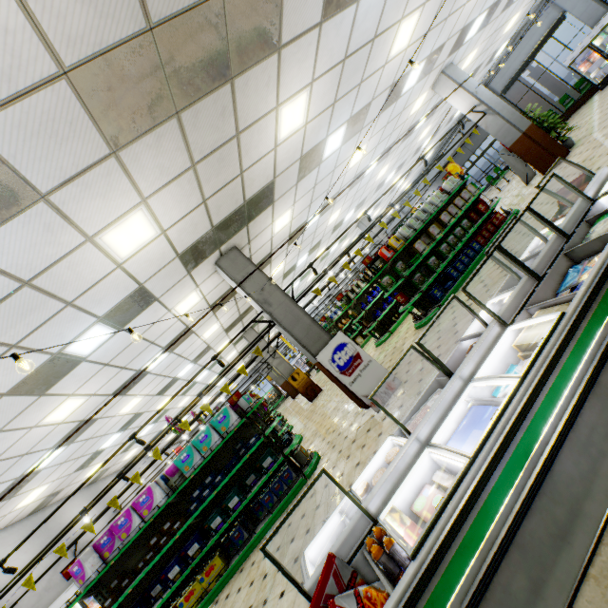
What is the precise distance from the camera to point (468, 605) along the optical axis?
1.46 meters

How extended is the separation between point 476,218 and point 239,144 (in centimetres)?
776

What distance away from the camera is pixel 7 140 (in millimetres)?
2607

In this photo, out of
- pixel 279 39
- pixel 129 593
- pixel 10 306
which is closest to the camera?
pixel 10 306

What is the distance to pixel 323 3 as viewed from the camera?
13.9ft

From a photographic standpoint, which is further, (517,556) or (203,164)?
(203,164)

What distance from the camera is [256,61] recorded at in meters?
4.05

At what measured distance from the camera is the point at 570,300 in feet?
7.38

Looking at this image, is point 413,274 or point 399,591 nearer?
point 399,591

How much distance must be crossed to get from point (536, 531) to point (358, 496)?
1.14 m

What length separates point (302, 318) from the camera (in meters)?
7.27

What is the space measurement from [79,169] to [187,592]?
741 cm

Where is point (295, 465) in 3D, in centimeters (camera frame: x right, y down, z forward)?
(-19, 380, 712)

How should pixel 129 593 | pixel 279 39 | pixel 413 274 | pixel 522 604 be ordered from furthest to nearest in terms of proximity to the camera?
1. pixel 413 274
2. pixel 129 593
3. pixel 279 39
4. pixel 522 604

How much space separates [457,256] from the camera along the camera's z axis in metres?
9.30

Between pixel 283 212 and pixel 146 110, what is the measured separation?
17.4ft

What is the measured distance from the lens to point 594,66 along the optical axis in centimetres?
1473

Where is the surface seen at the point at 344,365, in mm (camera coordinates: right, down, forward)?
(872, 1324, 6566)

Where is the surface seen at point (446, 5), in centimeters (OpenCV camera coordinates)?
(334, -702, 714)

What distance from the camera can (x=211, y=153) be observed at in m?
4.64

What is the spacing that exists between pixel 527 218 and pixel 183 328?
10.0 m

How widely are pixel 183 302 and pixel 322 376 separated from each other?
14044 mm

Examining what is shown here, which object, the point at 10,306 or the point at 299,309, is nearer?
the point at 10,306
